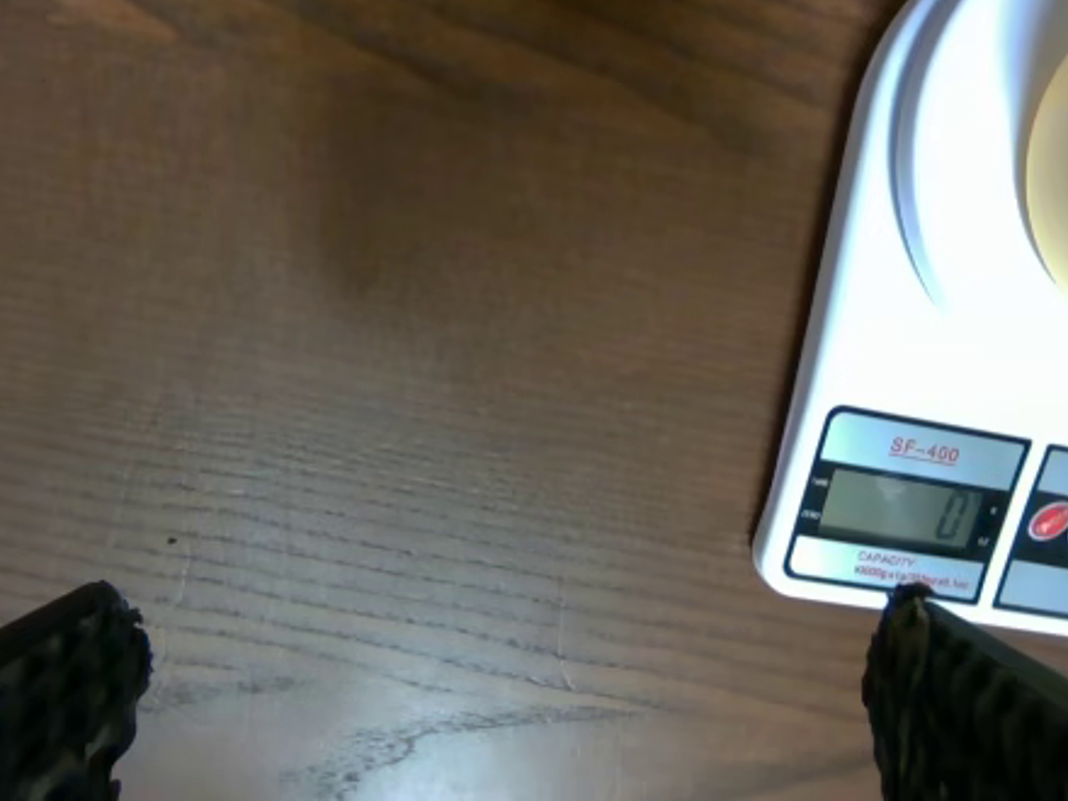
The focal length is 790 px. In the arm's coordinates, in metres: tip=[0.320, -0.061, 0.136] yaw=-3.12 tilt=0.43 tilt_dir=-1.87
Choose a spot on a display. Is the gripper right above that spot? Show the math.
Display: at (887, 508)
Where the gripper would land: (445, 454)
Error right in the picture ≈ 0.133 m
Error up in the picture ≈ -0.014 m
Picture right, in the arm's axes = (cos(yaw), sin(yaw)) = (cos(-3.12), sin(-3.12)) = (-1.000, -0.022)
Picture up, in the arm's axes = (-sin(yaw), cos(yaw)) = (0.022, -1.000)
Move = error right × picture right + error up × picture up = 0.133 × (-1.000, -0.022) + (-0.014) × (0.022, -1.000) = (-0.133, 0.011) m
New position = tip + move = (0.320, -0.061) + (-0.133, 0.011) = (0.187, -0.050) m
Length of the move = √((-0.133)² + 0.011²) = 0.133 m
Lined up (within 0.02 m)? 0.133 ≥ 0.02, so no
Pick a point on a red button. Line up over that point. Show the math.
Red button: at (1054, 518)
Where the gripper would land: (445, 454)
Error right in the picture ≈ 0.190 m
Error up in the picture ≈ -0.018 m
Picture right, in the arm's axes = (cos(yaw), sin(yaw)) = (cos(-3.12), sin(-3.12)) = (-1.000, -0.022)
Picture up, in the arm's axes = (-sin(yaw), cos(yaw)) = (0.022, -1.000)
Move = error right × picture right + error up × picture up = 0.190 × (-1.000, -0.022) + (-0.018) × (0.022, -1.000) = (-0.190, 0.014) m
New position = tip + move = (0.320, -0.061) + (-0.190, 0.014) = (0.130, -0.047) m
Length of the move = √((-0.190)² + 0.014²) = 0.191 m
Lined up to begin with (within 0.02 m)? 0.191 ≥ 0.02, so no
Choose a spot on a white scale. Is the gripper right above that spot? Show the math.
White scale: at (1015, 459)
Where the gripper would land: (445, 454)
Error right in the picture ≈ 0.172 m
Error up in the picture ≈ 0.001 m
Picture right, in the arm's axes = (cos(yaw), sin(yaw)) = (cos(-3.12), sin(-3.12)) = (-1.000, -0.022)
Picture up, in the arm's axes = (-sin(yaw), cos(yaw)) = (0.022, -1.000)
Move = error right × picture right + error up × picture up = 0.172 × (-1.000, -0.022) + 0.001 × (0.022, -1.000) = (-0.172, -0.005) m
New position = tip + move = (0.320, -0.061) + (-0.172, -0.005) = (0.148, -0.066) m
Length of the move = √((-0.172)² + (-0.005)²) = 0.172 m
Lined up (within 0.02 m)? 0.172 ≥ 0.02, so no
